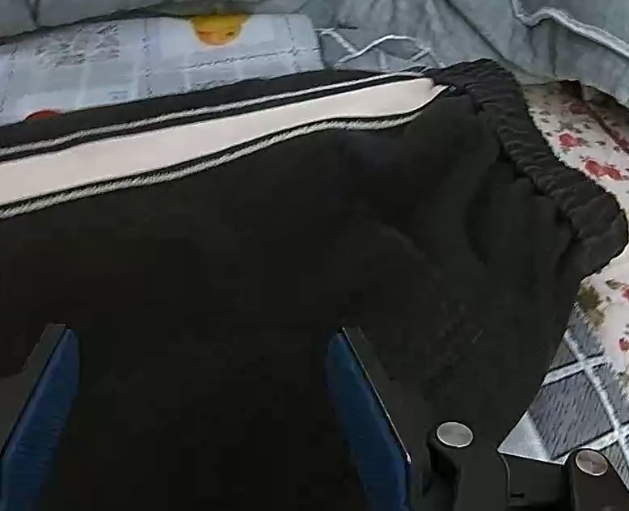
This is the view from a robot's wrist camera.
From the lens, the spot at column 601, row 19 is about 317 millimetres away.
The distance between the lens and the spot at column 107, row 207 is 229 millimetres.
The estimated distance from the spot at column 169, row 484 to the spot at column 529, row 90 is 437 millimetres.
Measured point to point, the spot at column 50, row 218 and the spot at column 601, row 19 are 412 millimetres apart.
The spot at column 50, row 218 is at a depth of 222 millimetres.
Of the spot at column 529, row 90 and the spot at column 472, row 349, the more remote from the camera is the spot at column 529, row 90.
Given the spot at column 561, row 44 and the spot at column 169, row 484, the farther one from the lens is the spot at column 561, row 44.
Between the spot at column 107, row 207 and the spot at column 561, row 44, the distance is 365 millimetres.
